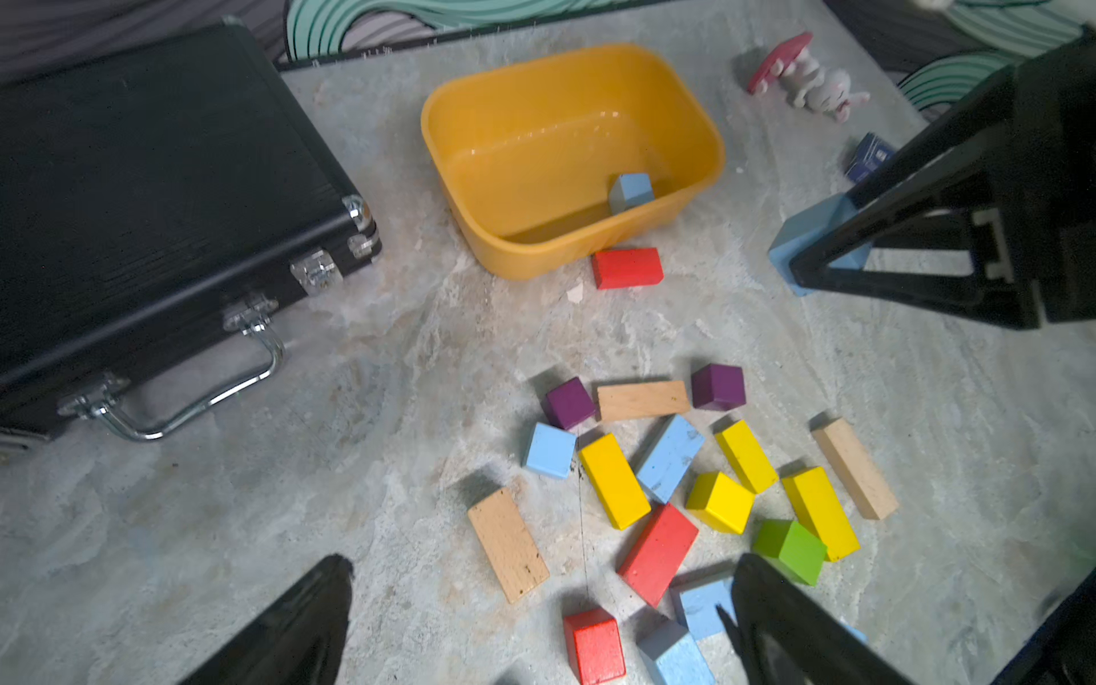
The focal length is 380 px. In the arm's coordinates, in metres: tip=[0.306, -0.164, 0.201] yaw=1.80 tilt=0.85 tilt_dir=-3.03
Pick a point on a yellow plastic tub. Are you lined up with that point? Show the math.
Yellow plastic tub: at (535, 262)
Going straight down, the gripper lands at: (505, 531)
Gap right in the image ~ 0.015 m
Gap up in the image ~ 0.177 m
Image right, in the arm's axes = (cos(yaw), sin(yaw)) = (cos(1.80), sin(1.80)) = (-0.227, 0.974)
Image up, in the arm's axes = (-sin(yaw), cos(yaw)) = (-0.974, -0.227)
Move = gap right * image right + gap up * image up = 0.015 * (-0.227, 0.974) + 0.177 * (-0.974, -0.227) = (-0.176, -0.026) m
Goal = tip + move = (0.306, -0.164) + (-0.176, -0.026) = (0.130, -0.190) m
Length of the move = sqrt((-0.176)**2 + (-0.026)**2) = 0.178 m
Lined up (within 0.02 m)? 0.178 >= 0.02, so no
